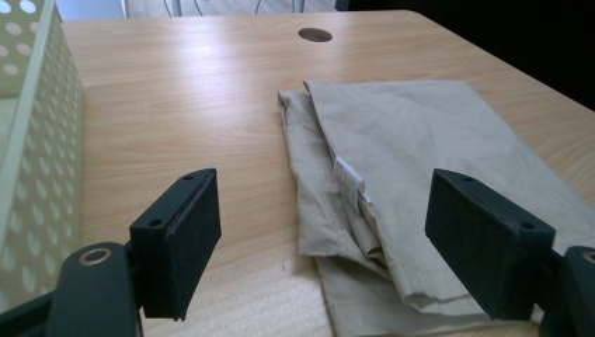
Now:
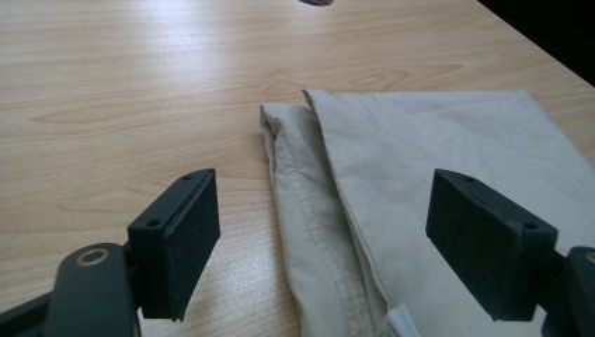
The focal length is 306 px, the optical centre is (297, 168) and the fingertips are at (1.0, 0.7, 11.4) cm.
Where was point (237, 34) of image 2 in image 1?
[261, 61]
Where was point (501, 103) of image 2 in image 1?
[441, 86]
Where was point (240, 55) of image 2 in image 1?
[264, 72]
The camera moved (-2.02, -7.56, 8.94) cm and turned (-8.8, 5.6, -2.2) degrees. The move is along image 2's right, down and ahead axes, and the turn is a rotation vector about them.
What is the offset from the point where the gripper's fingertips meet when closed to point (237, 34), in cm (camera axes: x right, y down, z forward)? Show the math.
In image 1: (261, 61)
Lens distortion: small
With the camera's turn undone = (261, 61) rotated by (8.8, -5.6, 2.2) degrees = (232, 0)
Shift in y = 0 − 34 = -34 px
Pixels from centre = 0 − 168 = -168 px
Depth = (focal length × move down − pixels from centre × move ahead) ÷ shift = (306 × (-7.56) − (-168) × 8.94) ÷ (-34) = (-2313.36 − (-1501.92)) ÷ (-34) = -811.44 ÷ (-34) = 23.9 cm
Right of the camera = (x − centre x) × depth ÷ focal length = (237 − 297) × 23.9 ÷ 306 = -4.7 cm
Down from the camera = (y − centre y) × depth ÷ focal length = (34 − 168) × 23.9 ÷ 306 = -10.5 cm
From the fingertips = (right, down, depth) − fingertips = (-4.7, -10.5, 23.9) − (1.0, 0.7, 11.4) = (-5.7, -11.2, 12.5) cm
Between the fingers? no
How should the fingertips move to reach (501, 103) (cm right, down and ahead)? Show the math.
In image 1: (441, 86)
Lens distortion: small
With the camera's turn undone = (441, 86) rotated by (8.8, -5.6, 2.2) degrees = (416, 43)
Shift in x = 416 − 501 = -85 px
Pixels from centre = 416 − 297 = 119 px
Depth = (focal length × move right − pixels from centre × move ahead) ÷ shift = (306 × (-2.02) − 119 × 8.94) ÷ (-85) = (-618.12 − 1063.86) ÷ (-85) = -1681.98 ÷ (-85) = 19.8 cm
Right of the camera ≈ 13.4 cm
Down from the camera ≈ -4.3 cm
From the fingertips = (right, down, depth) − fingertips = (13.4, -4.3, 19.8) − (1.0, 0.7, 11.4) = (12.4, -5.0, 8.4) cm
Between the fingers? no
